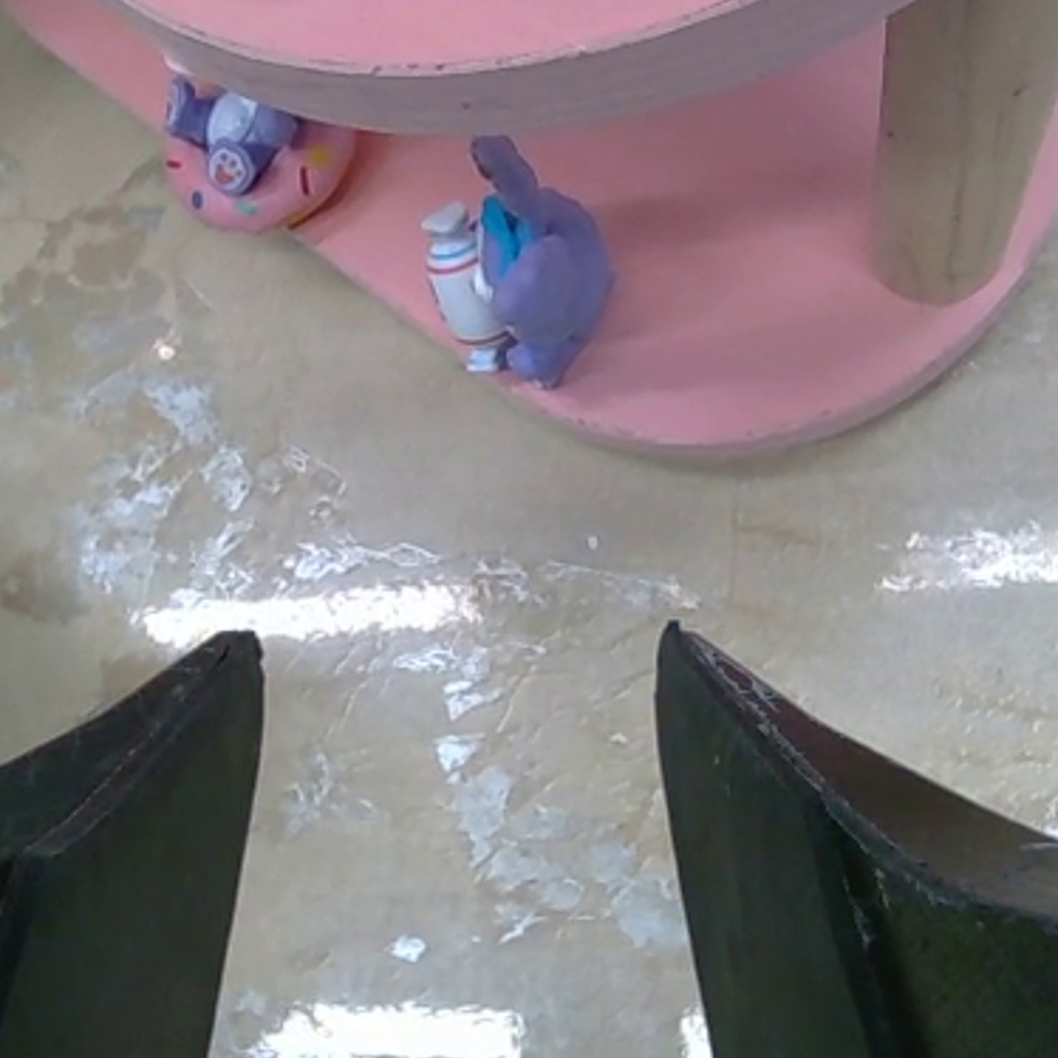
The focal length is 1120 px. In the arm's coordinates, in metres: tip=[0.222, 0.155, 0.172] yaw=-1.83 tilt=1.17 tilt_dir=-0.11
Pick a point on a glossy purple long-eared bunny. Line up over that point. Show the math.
Glossy purple long-eared bunny: pixel (550, 295)
Spot straight below the gripper: (661, 743)
Error right in the picture ≈ 0.000 m
Error up in the picture ≈ 0.080 m
Picture right, in the arm's axes = (cos(yaw), sin(yaw)) = (cos(-1.83), sin(-1.83)) = (-0.256, -0.967)
Picture up, in the arm's axes = (-sin(yaw), cos(yaw)) = (0.967, -0.256)
Move = error right * picture right + error up * picture up = 0.000 * (-0.256, -0.967) + 0.080 * (0.967, -0.256) = (0.077, -0.020) m
Target = tip + move = (0.222, 0.155) + (0.077, -0.020) = (0.299, 0.135) m
Length of the move = sqrt(0.077^2 + (-0.020)^2) = 0.080 m
Already lined up (within 0.02 m)? 0.080 >= 0.02, so no
